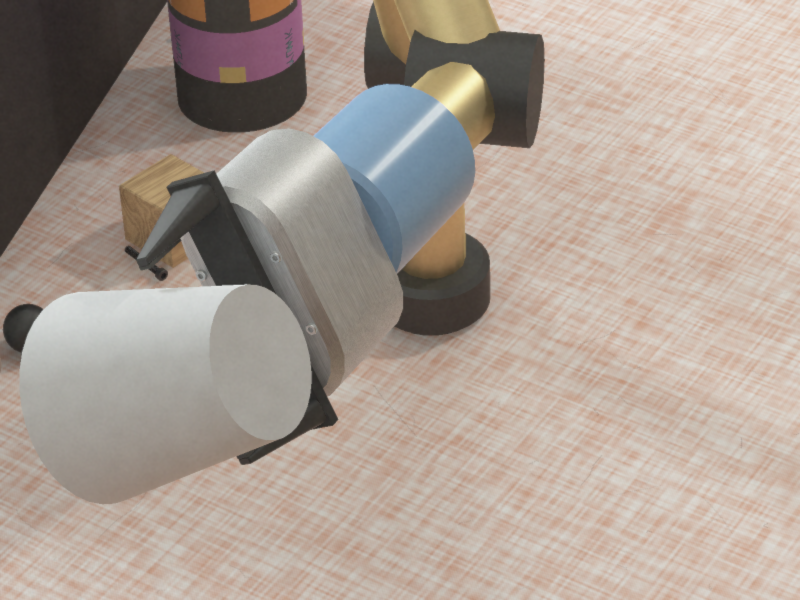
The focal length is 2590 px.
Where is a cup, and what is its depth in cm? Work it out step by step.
Position in the image: (159, 384)
Opposite edges: (21, 401), (310, 388)
Apparent span = √((310 − 21)² + (401 − 388)²) = 289 px
True span ≈ 11.3 cm
Distance = focal length × true span / apparent span = 2590 × 11.3 / 289 = 101.3 cm
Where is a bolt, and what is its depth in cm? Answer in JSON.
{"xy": [156, 270], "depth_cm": 160.3}
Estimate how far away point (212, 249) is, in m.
1.059
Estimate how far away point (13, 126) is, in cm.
161.6
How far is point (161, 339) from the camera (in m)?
0.985
